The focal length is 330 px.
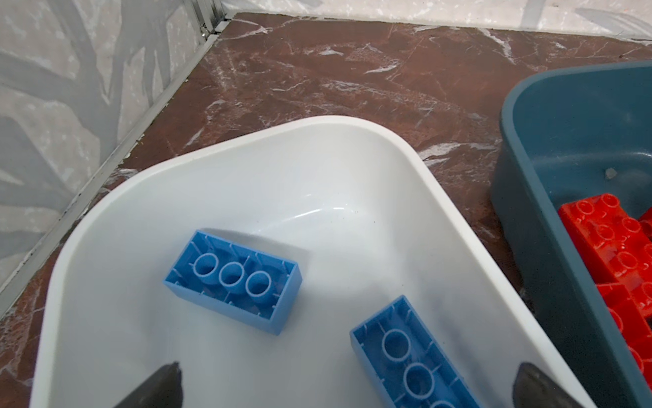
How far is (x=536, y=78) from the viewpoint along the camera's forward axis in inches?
7.22

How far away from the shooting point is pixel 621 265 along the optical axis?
159mm

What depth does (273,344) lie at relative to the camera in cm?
17.9

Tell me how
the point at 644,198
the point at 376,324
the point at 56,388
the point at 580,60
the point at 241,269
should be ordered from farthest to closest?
the point at 580,60 → the point at 644,198 → the point at 241,269 → the point at 376,324 → the point at 56,388

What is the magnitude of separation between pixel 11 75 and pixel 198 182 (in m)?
0.200

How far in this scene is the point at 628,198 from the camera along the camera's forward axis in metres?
0.205

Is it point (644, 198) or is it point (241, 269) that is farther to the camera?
point (644, 198)

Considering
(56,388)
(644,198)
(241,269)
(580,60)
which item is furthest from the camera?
(580,60)

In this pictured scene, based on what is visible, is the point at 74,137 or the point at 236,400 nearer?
the point at 236,400

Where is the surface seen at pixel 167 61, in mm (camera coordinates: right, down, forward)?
(-187, -159, 405)

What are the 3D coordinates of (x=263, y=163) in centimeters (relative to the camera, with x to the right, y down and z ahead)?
(-3.3, -2.1, 18.5)

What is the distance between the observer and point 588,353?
0.399 ft

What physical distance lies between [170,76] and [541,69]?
16.01 inches

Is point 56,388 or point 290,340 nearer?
point 56,388

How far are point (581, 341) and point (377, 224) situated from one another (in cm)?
11.3

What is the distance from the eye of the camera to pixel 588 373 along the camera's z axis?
0.124 metres

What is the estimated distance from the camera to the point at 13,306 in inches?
8.31

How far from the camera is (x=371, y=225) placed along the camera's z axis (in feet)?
0.687

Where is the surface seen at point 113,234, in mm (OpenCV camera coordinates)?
(-96, 13, 158)

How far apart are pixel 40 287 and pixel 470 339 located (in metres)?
0.248

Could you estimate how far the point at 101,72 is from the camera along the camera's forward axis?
12.95 inches

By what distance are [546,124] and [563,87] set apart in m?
0.025

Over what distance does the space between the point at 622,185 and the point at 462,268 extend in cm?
15.6
